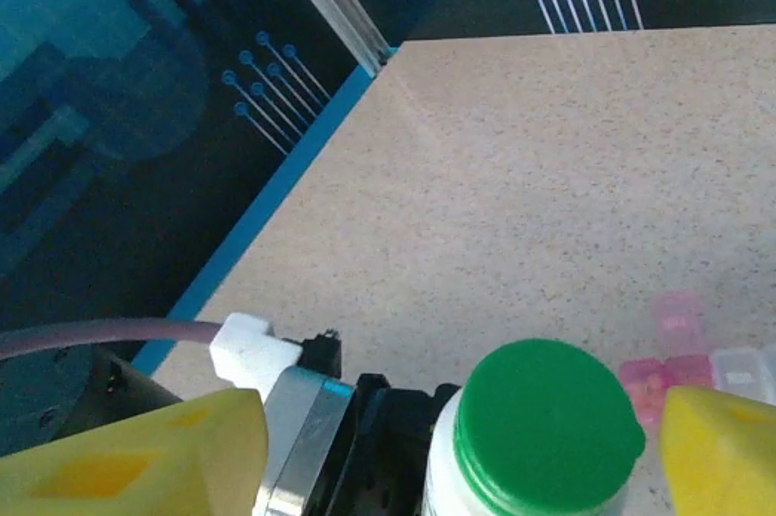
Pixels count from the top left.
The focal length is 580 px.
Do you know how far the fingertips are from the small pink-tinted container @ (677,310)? 0.349 m.
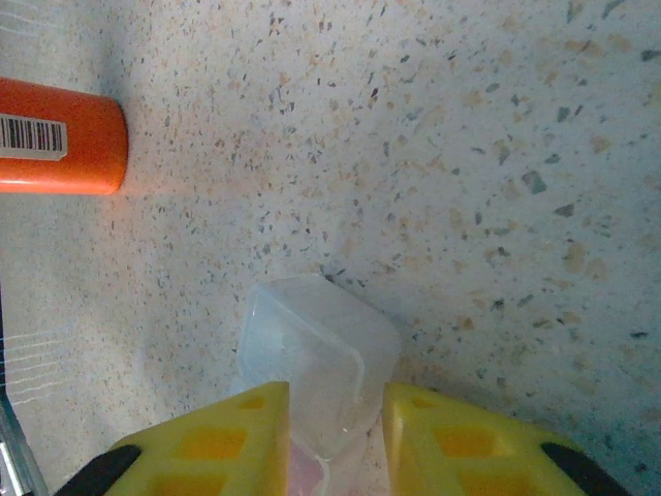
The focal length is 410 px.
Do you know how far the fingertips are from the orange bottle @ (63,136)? 0.176 m.
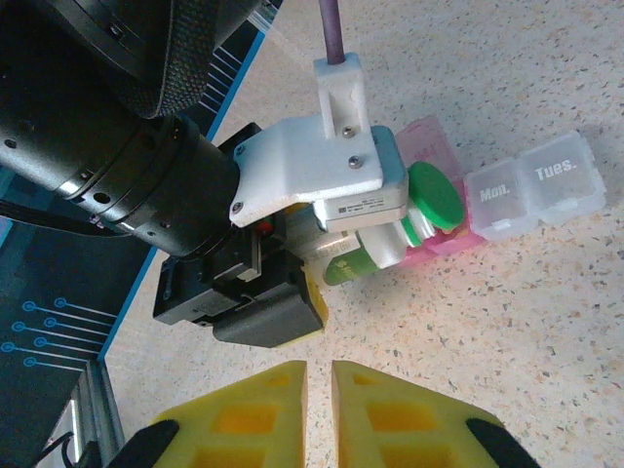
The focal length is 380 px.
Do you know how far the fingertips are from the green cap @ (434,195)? 0.122 m.
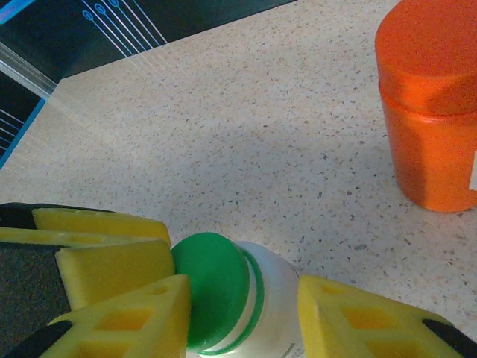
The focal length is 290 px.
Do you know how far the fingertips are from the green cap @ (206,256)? 0.019 m.
